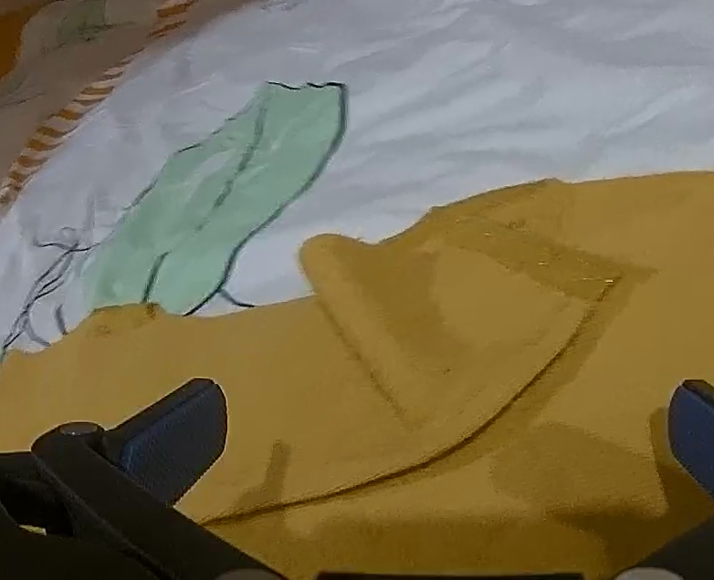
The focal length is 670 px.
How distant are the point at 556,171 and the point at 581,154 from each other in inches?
0.49

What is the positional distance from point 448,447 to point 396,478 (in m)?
0.018

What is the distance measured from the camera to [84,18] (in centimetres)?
110.8

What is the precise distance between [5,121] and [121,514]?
946mm

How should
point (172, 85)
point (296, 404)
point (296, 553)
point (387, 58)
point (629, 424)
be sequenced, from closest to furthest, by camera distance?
point (629, 424)
point (296, 553)
point (296, 404)
point (387, 58)
point (172, 85)

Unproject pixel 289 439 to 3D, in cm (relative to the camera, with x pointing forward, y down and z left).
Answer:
(22.0, 4.9, 2.3)

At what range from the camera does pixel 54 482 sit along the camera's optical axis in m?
0.081

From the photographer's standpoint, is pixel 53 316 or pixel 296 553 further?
pixel 53 316

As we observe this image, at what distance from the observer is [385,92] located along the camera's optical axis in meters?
0.391

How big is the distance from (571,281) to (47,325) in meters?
0.368

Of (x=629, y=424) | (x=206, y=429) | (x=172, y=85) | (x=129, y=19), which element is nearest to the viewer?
(x=206, y=429)

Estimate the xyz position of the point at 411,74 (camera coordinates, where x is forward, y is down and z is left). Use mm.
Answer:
(390, -127, -31)

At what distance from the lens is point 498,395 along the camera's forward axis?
185mm

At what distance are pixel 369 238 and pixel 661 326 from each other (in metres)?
0.142

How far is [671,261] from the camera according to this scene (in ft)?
0.613

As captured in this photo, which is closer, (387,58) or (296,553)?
(296,553)

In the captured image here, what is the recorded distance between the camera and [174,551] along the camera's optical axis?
67 mm

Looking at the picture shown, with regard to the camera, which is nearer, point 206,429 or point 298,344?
point 206,429

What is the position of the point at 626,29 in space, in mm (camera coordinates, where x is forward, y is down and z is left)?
(309, -132, -135)

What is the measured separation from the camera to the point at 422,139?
1.092 feet

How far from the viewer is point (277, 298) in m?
0.295

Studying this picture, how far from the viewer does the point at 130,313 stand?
37.7 centimetres

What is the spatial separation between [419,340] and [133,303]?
23.0 cm
